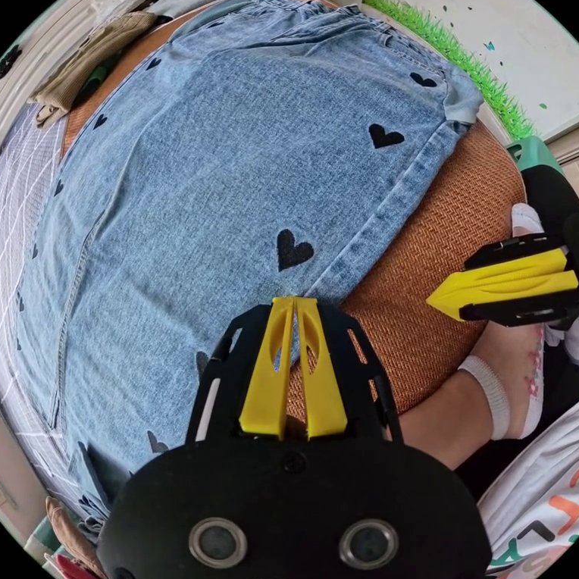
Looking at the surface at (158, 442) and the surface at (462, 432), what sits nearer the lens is the surface at (462, 432).
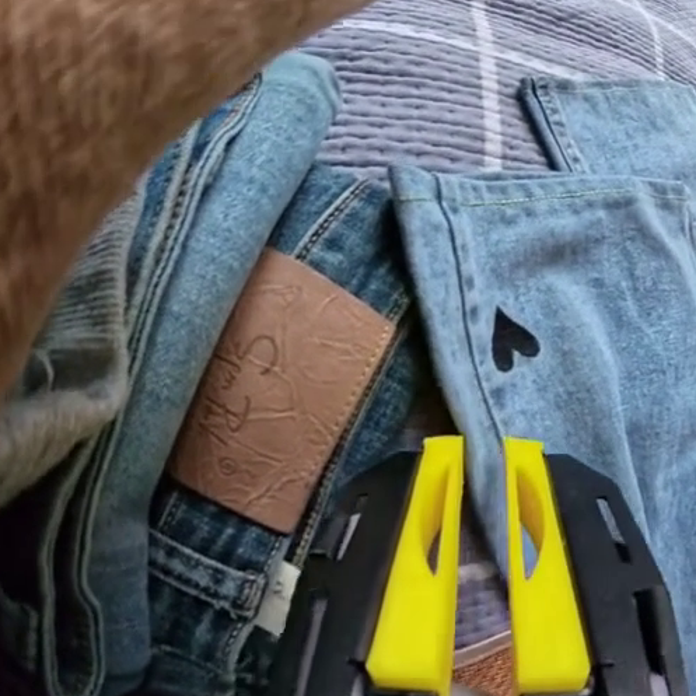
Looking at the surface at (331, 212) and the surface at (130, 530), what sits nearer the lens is the surface at (130, 530).
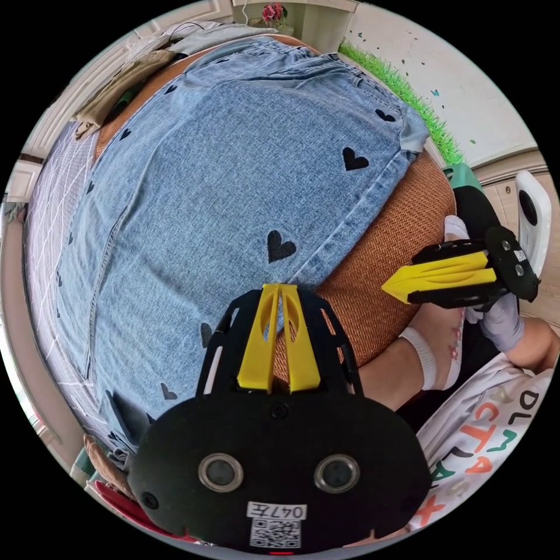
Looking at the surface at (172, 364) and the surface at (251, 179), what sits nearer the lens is the surface at (251, 179).
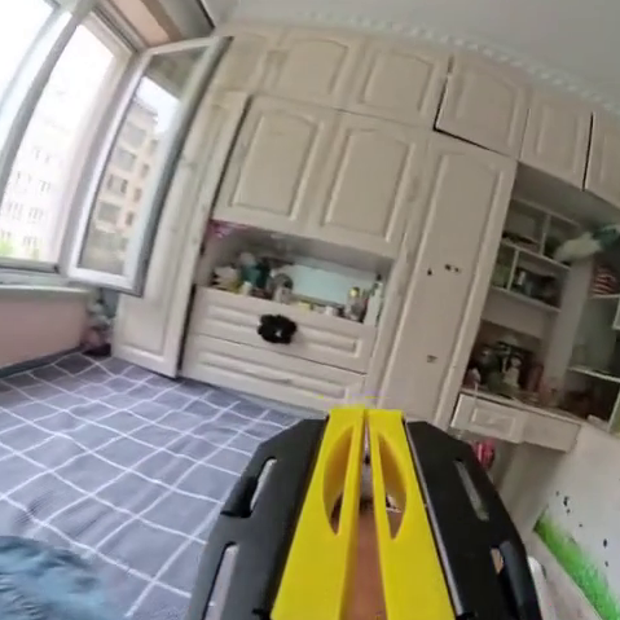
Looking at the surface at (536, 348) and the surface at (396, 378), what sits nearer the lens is the surface at (396, 378).
